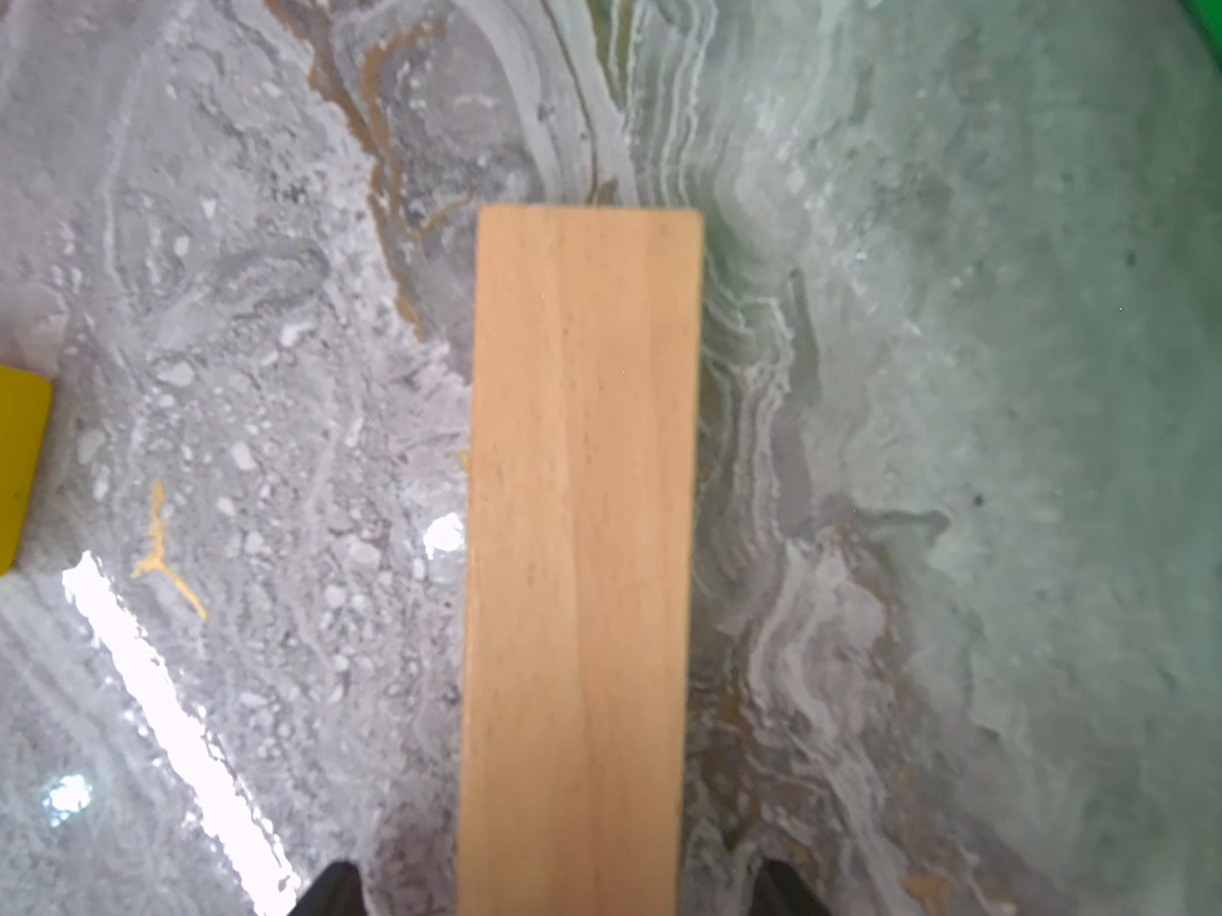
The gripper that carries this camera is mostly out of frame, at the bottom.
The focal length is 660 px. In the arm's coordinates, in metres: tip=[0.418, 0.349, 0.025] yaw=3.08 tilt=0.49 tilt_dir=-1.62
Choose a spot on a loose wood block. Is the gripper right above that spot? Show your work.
Loose wood block: pixel (580, 558)
Where the gripper would land: (552, 902)
Offset right in the picture ~ 0.003 m
Offset up in the picture ~ 0.046 m
Picture right, in the arm's axes = (cos(yaw), sin(yaw)) = (cos(3.08), sin(3.08)) = (-0.998, 0.062)
Picture up, in the arm's axes = (-sin(yaw), cos(yaw)) = (-0.062, -0.998)
Move = offset right * picture right + offset up * picture up = 0.003 * (-0.998, 0.062) + 0.046 * (-0.062, -0.998) = (-0.006, -0.046) m
Target = tip + move = (0.418, 0.349) + (-0.006, -0.046) = (0.412, 0.303) m
Length of the move = sqrt((-0.006)**2 + (-0.046)**2) = 0.046 m
Lined up (within 0.02 m)? 0.046 >= 0.02, so no
